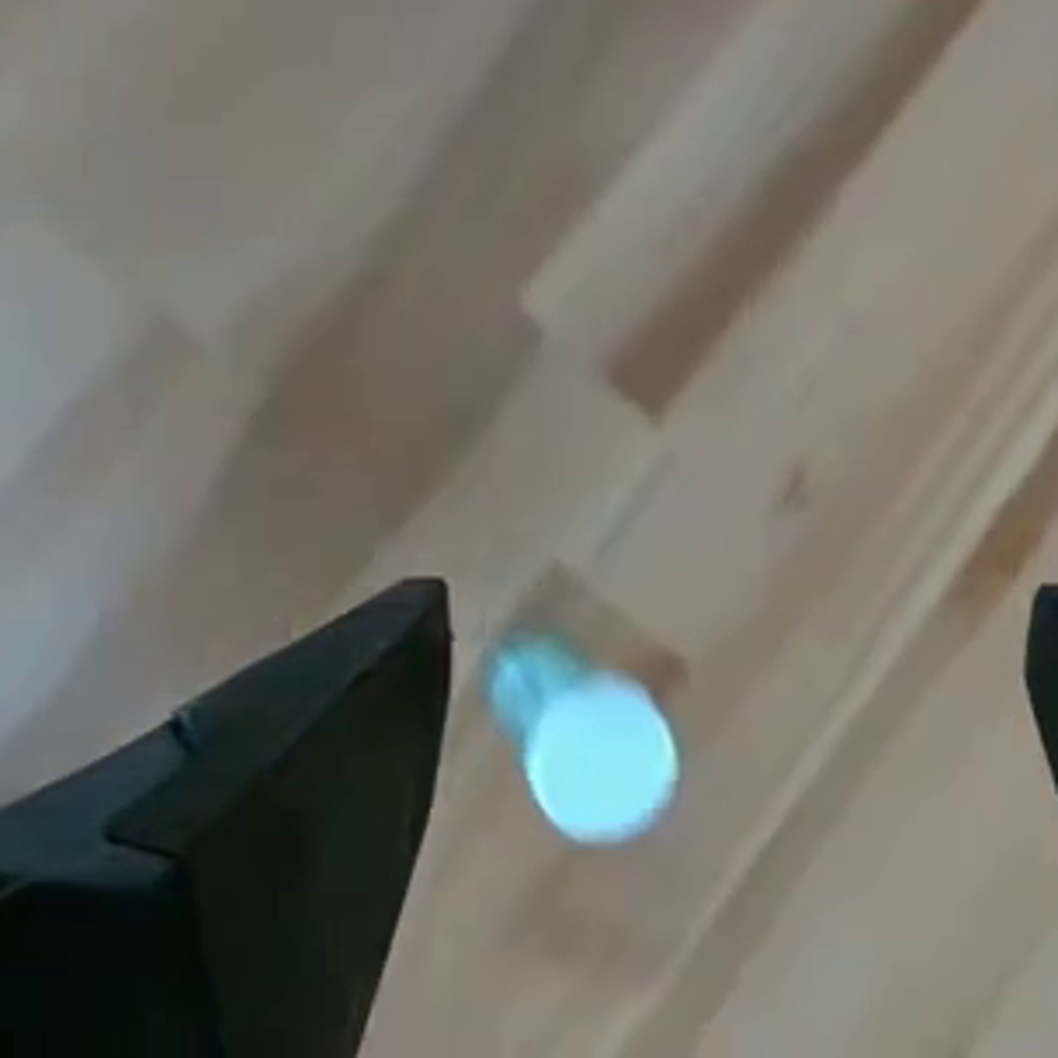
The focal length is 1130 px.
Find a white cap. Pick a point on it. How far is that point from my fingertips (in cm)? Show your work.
Where the fingertips would meet: pixel (764, 640), depth ≈ 11.0 cm
White cap: pixel (601, 761), depth ≈ 20.2 cm
Forward = object depth - fingertip depth = 20.2 - 11.0 = 9.2 cm
Right of the fingertips ≈ -2.1 cm
Down from the fingertips ≈ 3.8 cm
Distance = √(forward² + right² + down²) = √(9.2² + (-2.1)² + 3.8²) = 10.2 cm
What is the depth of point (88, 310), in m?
0.226
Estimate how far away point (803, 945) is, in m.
0.286
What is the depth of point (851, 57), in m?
0.276
